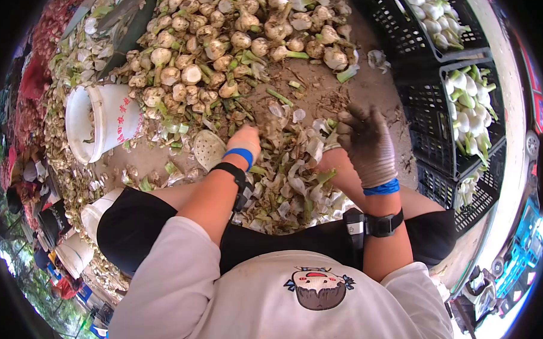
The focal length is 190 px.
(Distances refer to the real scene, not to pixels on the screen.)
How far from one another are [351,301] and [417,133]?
570mm

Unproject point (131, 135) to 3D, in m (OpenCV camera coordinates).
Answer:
(-0.490, -0.124, 0.501)

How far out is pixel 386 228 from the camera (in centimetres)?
23.8

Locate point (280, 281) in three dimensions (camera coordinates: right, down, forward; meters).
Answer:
(0.010, 0.117, 0.168)

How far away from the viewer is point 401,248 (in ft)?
0.769

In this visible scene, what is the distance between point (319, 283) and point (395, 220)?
17.0cm

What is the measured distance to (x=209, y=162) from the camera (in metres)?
0.511

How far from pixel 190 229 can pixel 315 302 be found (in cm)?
17.7

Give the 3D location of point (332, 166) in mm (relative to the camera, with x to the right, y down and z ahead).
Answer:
(155, -9, 452)

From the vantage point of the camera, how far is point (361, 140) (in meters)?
0.284

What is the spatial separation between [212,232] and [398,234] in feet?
0.998

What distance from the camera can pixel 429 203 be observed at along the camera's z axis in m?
0.278

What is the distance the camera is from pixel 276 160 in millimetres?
520

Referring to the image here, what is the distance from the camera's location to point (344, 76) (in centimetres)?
46.4

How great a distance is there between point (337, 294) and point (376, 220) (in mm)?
150

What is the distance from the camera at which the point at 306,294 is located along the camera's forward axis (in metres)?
0.155

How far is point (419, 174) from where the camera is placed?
1.732 feet
